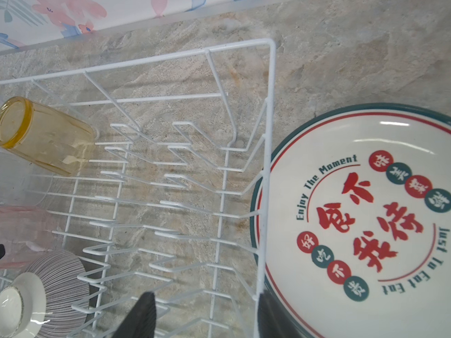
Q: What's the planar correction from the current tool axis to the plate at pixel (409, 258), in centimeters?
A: right 16.7 / down 5.5
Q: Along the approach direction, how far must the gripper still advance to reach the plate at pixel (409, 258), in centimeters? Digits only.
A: 7.6
